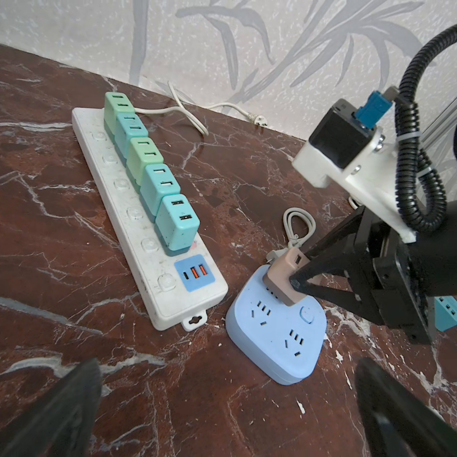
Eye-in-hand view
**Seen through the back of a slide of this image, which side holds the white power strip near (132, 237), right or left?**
Right

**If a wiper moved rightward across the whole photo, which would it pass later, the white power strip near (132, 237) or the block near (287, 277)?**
The block

